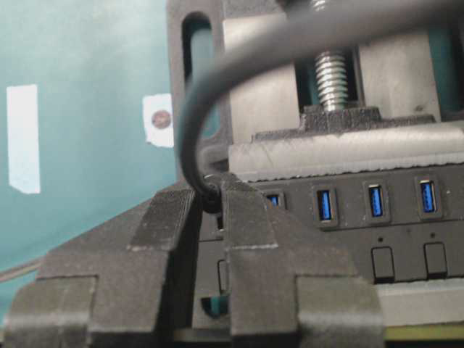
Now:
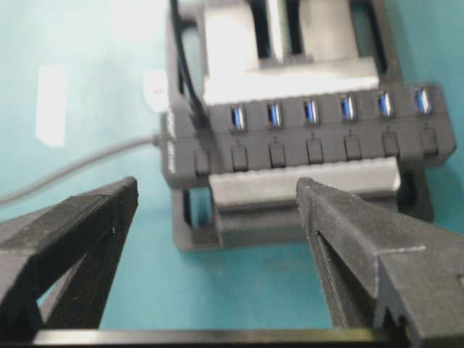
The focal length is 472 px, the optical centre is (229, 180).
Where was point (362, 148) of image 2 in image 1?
[448, 262]
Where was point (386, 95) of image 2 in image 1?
out of view
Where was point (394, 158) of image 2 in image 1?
out of view
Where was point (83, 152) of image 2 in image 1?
[69, 204]
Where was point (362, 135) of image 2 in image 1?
[449, 242]
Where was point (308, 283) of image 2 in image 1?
out of view
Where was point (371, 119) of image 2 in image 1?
[462, 218]
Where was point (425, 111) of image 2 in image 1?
out of view
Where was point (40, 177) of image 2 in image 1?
[19, 238]
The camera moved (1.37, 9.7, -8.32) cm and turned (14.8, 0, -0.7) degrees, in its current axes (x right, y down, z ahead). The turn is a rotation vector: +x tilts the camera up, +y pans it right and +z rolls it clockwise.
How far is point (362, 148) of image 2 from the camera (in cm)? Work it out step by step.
In image 1: (448, 262)
Lens distortion: small
Corrected for the turn = (448, 262) rotated by (-14.8, 0, 0.7) degrees = (465, 400)
Disparity in y = 400 − 148 = 252 px
Pixels from centre = 400 − 180 = 220 px
Depth = (focal length × move down − pixels from centre × move ahead) ÷ disparity = (472 × 9.7 − 220 × (-8.32)) ÷ 252 = (4578.4 − (-1830.4)) ÷ 252 = 6408.8 ÷ 252 = 25.4 cm
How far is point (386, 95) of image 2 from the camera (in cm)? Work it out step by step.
In image 1: out of view, so can't triangulate
Depth by eye ≈ 26.4 cm
